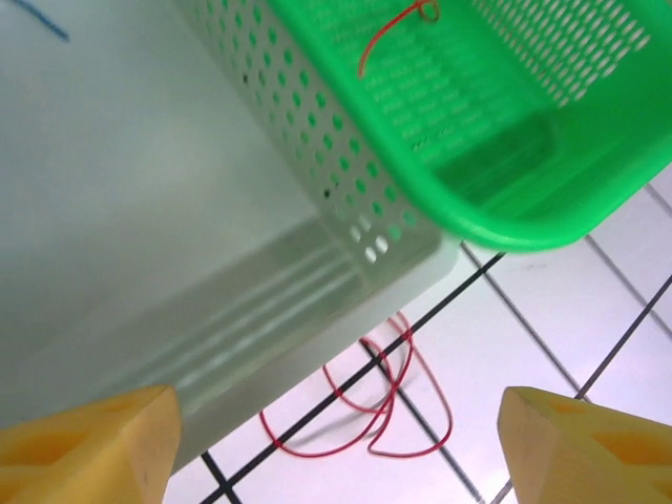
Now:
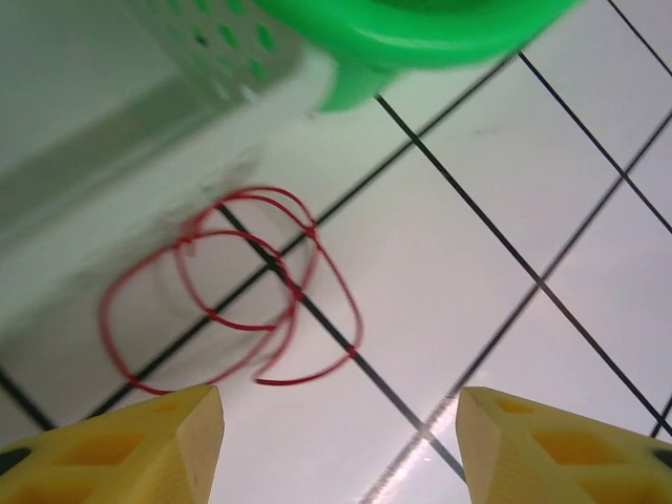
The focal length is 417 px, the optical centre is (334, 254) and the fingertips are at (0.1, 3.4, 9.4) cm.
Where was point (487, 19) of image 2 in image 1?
[561, 223]
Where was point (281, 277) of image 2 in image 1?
[384, 371]
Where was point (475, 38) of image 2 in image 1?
[553, 237]
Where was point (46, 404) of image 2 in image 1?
[221, 462]
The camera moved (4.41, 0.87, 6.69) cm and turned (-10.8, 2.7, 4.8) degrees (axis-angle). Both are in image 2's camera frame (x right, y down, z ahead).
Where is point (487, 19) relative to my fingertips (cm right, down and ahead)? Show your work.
Same point in image 1: (561, 223)
Lens distortion: small
With the camera's turn undone = (561, 223) rotated by (10.8, -2.7, -4.8) degrees = (537, 125)
Shift in y = 125 - 19 = 106 px
Pixels from centre = 125 - 254 = -129 px
Depth = (focal length * move down - pixels from centre * move ahead) / shift = (417 * 0.87 - (-129) * 6.69) / 106 = (362.79 - (-863.01)) / 106 = 1225.8 / 106 = 11.6 cm
Right of the camera = (x - centre x) * depth / focal length = (487 - 334) * 11.6 / 417 = 4.3 cm
Down from the camera = (y - centre y) * depth / focal length = (19 - 254) * 11.6 / 417 = -6.5 cm
Offset = (right, down, depth) - fingertips = (4.3, -6.5, 11.6) - (0.1, 3.4, 9.4) = (4.2, -9.9, 2.2) cm
Between the fingers? no
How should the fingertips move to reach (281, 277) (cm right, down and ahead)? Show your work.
Same point in image 1: (384, 371)
Lens distortion: small
With the camera's turn undone = (384, 371) rotated by (10.8, -2.7, -4.8) degrees = (369, 286)
Shift in x = 369 - 281 = 88 px
Pixels from centre = 369 - 334 = 35 px
Depth = (focal length * move right - pixels from centre * move ahead) / shift = (417 * 4.41 - 35 * 6.69) / 88 = (1838.97 - 234.15) / 88 = 1604.82 / 88 = 18.2 cm
Right of the camera = (x - centre x) * depth / focal length = (281 - 334) * 18.2 / 417 = -2.3 cm
Down from the camera = (y - centre y) * depth / focal length = (277 - 254) * 18.2 / 417 = 1.0 cm
Offset = (right, down, depth) - fingertips = (-2.3, 1.0, 18.2) - (0.1, 3.4, 9.4) = (-2.4, -2.4, 8.8) cm
Between the fingers? no
